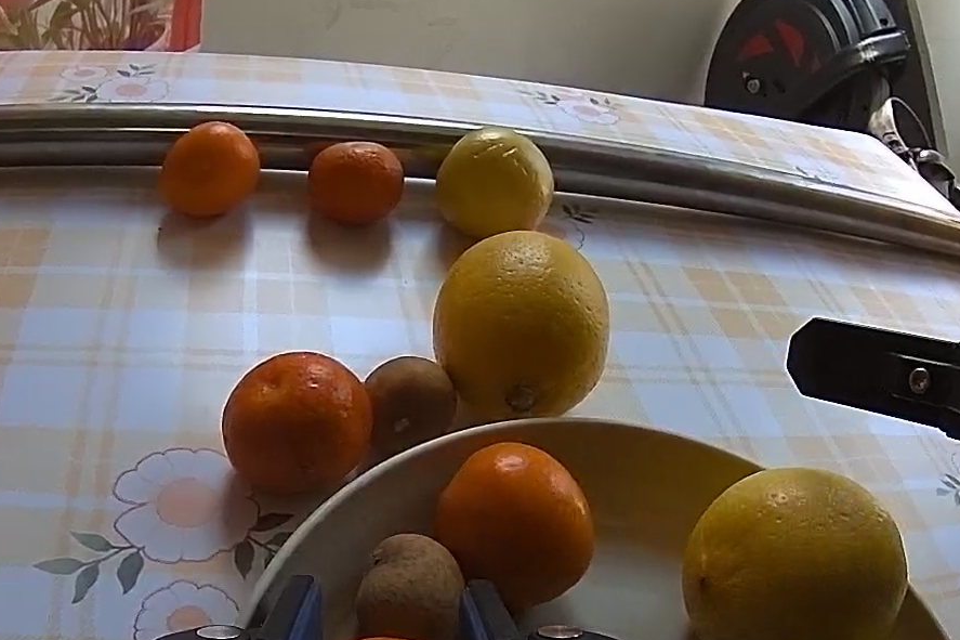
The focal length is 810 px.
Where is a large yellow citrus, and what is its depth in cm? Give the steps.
Position in the image: (523, 315)
Endpoints: (434, 330), (608, 318)
Size in the image = sqrt((608 - 434)**2 + (330 - 318)**2) = 174 px
True size ~ 5.1 cm
Distance = focal length * true size / size in the image = 810 * 5.1 / 174 = 23.7 cm
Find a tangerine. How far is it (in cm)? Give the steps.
Position in the image: (294, 422)
Endpoints: (222, 423), (371, 423)
Size in the image = 371 - 222 = 149 px
True size ~ 3.8 cm
Distance = focal length * true size / size in the image = 810 * 3.8 / 149 = 20.7 cm
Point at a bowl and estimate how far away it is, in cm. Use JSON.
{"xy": [649, 486], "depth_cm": 21.8}
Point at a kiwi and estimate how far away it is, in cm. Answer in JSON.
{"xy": [409, 389], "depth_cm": 22.3}
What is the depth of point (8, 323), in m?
0.25
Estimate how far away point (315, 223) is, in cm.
31.6
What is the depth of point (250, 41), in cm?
129.5
